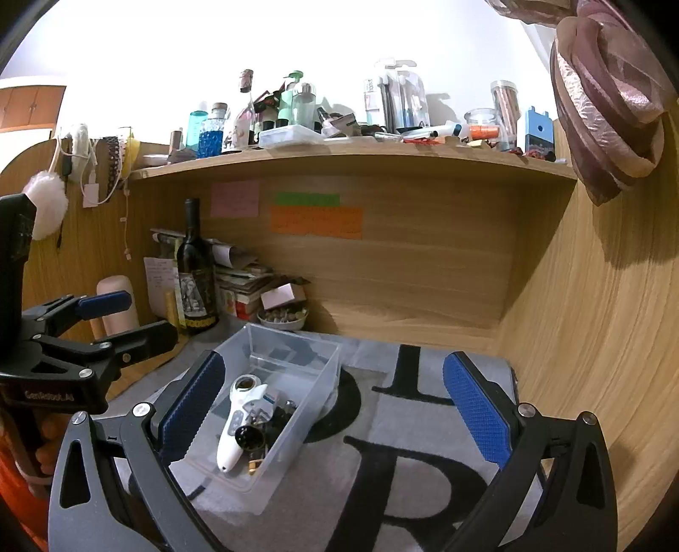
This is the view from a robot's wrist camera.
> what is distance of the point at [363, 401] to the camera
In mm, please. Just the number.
354
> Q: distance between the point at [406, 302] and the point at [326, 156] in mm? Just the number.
341
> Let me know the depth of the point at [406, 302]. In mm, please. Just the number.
526
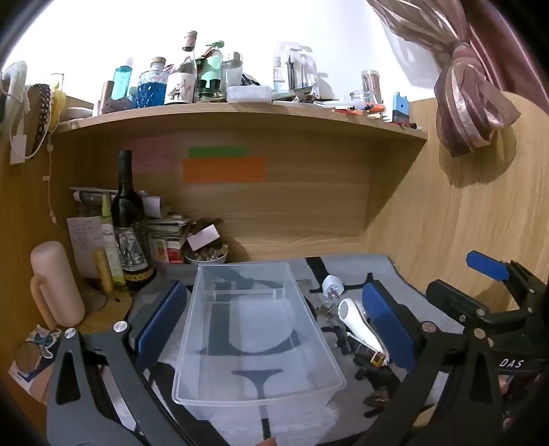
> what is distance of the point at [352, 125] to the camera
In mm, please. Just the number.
331
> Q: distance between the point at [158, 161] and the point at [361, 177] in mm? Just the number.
556
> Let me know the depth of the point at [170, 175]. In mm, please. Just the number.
471
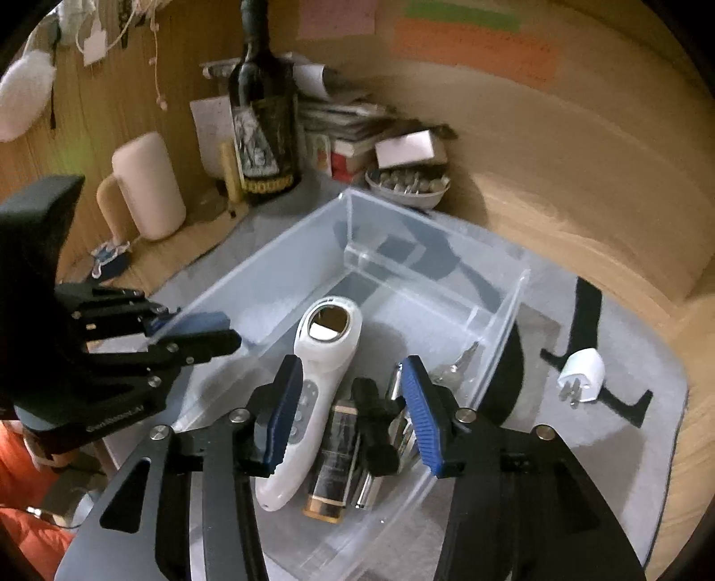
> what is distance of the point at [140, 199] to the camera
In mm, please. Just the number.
271
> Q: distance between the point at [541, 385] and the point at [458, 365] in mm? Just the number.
80
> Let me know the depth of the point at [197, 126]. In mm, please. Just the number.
325
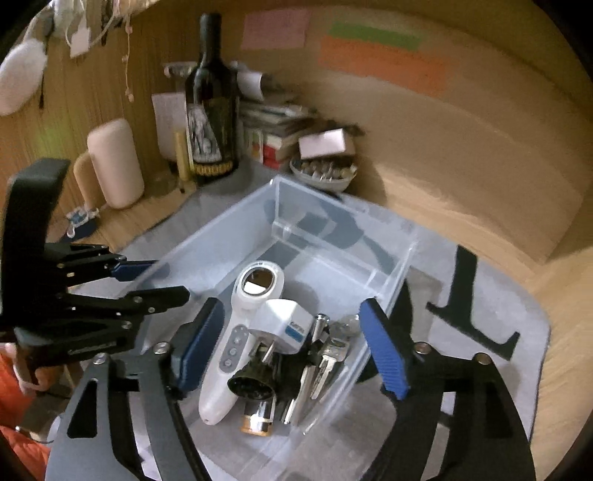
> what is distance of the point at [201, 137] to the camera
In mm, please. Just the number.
270
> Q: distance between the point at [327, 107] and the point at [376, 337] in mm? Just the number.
375
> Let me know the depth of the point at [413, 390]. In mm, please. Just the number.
52
